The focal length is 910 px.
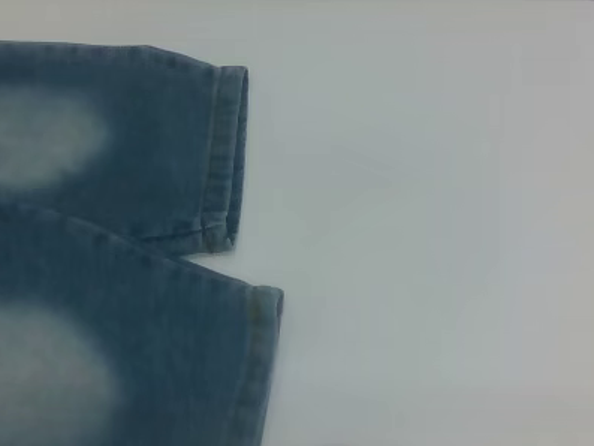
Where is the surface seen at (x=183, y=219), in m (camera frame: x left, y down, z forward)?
(0.072, -0.003, 0.575)

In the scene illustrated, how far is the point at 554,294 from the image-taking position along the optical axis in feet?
1.88

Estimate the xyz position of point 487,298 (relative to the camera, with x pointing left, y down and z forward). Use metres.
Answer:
(-0.116, 0.047, 0.567)

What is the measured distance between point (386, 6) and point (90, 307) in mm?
379

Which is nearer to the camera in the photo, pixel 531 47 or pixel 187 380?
pixel 187 380

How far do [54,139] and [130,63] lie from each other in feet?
0.32

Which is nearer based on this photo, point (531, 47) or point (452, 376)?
point (452, 376)

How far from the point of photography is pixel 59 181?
0.59 metres

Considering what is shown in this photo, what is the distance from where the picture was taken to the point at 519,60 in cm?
72.1

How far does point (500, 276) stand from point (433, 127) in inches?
5.41

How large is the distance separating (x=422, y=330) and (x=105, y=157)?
24.0cm

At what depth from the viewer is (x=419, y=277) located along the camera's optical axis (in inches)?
22.66

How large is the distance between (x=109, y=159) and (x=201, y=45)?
15.4 centimetres

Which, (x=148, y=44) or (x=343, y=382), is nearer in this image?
(x=343, y=382)

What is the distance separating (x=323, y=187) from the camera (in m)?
0.62

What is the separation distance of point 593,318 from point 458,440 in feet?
0.41

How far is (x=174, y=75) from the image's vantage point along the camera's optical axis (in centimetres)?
68.0

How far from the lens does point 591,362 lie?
540mm

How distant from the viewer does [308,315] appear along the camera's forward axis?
1.812ft

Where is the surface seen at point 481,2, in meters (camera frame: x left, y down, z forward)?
(-0.148, -0.179, 0.768)

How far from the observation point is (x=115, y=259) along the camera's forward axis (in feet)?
1.77
